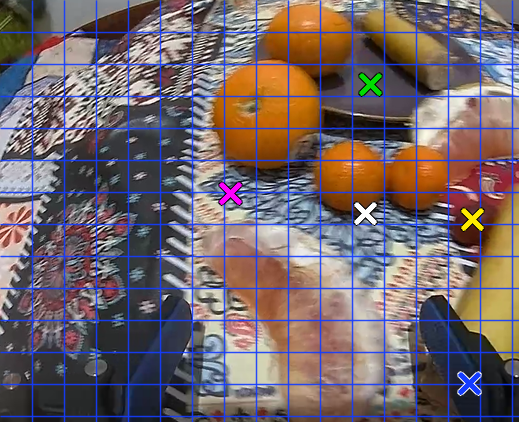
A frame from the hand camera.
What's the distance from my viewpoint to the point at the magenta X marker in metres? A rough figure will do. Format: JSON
{"value_m": 0.18}
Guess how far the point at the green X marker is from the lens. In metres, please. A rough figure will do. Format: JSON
{"value_m": 0.23}
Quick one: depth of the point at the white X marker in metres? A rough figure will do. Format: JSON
{"value_m": 0.16}
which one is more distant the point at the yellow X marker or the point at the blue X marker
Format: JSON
{"value": "point at the yellow X marker"}
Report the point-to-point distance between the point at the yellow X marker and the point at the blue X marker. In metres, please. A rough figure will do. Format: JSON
{"value_m": 0.09}
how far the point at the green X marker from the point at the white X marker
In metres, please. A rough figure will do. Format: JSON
{"value_m": 0.13}
